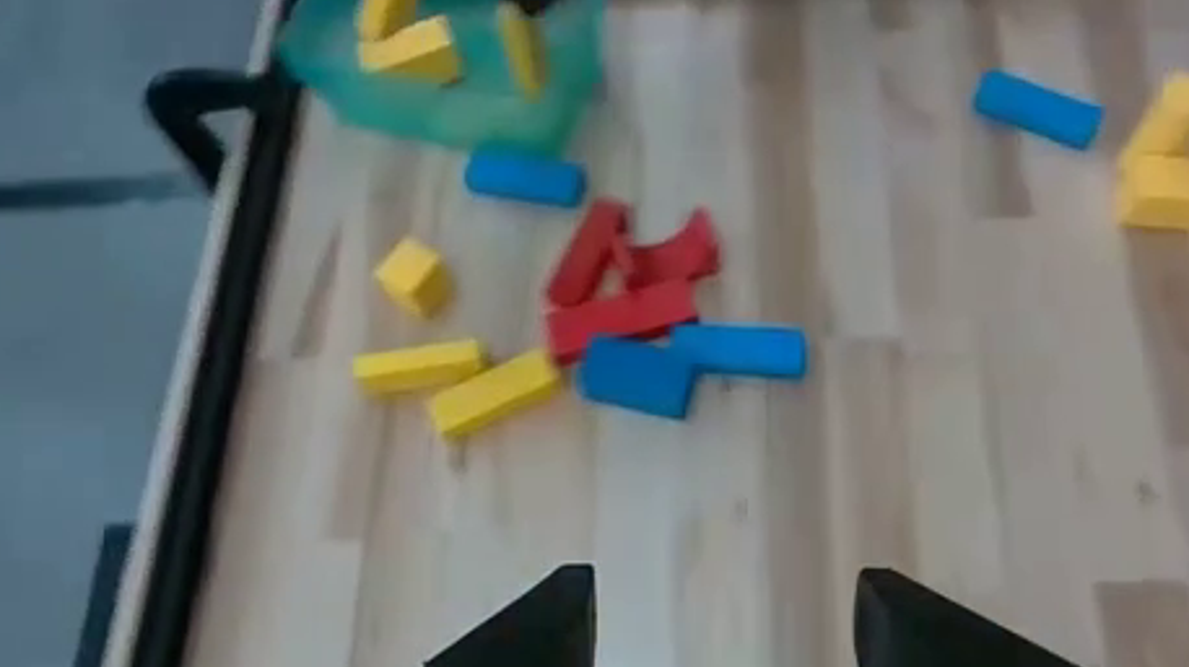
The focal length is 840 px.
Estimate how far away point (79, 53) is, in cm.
185.6
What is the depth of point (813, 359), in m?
0.49
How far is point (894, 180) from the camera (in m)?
0.53
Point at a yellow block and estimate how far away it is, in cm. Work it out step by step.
Pixel: (515, 385)
Opposite edges: (435, 422), (553, 368)
Size in the image = √((553 − 435)² + (422 − 368)²) = 130 px
Physical size ≈ 7.4 cm
Depth = focal length × physical size / size in the image = 840 × 7.4 / 130 = 47.8 cm
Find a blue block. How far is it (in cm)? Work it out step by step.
Pixel: (1016, 99)
Opposite edges: (980, 89), (1097, 131)
Size in the image = √((1097 − 980)² + (131 − 89)²) = 124 px
Physical size ≈ 7.6 cm
Depth = focal length × physical size / size in the image = 840 × 7.6 / 124 = 51.5 cm
